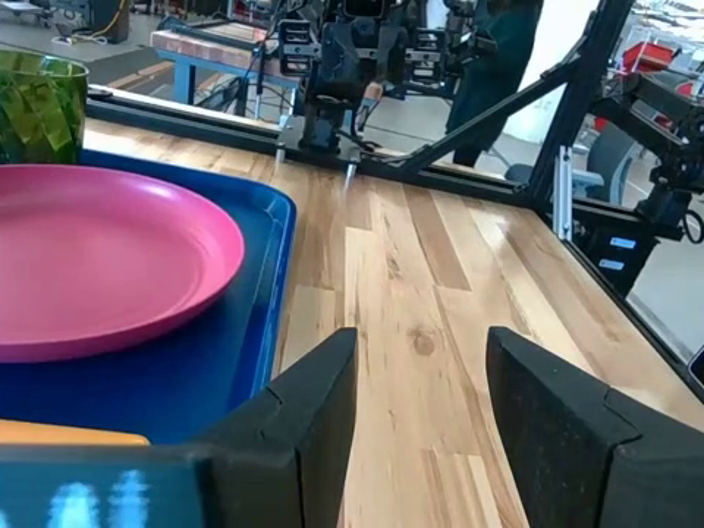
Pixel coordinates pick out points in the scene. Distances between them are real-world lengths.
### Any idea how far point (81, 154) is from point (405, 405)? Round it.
roughly 0.45 m

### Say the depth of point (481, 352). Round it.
That's 0.39 m.

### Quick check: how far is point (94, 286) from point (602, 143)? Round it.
Roughly 2.43 m in a straight line.

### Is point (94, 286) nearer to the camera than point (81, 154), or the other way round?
The nearer one is point (94, 286).

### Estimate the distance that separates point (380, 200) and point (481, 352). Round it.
About 0.32 m apart.

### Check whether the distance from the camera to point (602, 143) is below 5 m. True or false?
true

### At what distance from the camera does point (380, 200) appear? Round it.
Depth: 0.66 m.

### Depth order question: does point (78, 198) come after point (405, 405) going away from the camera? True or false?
true

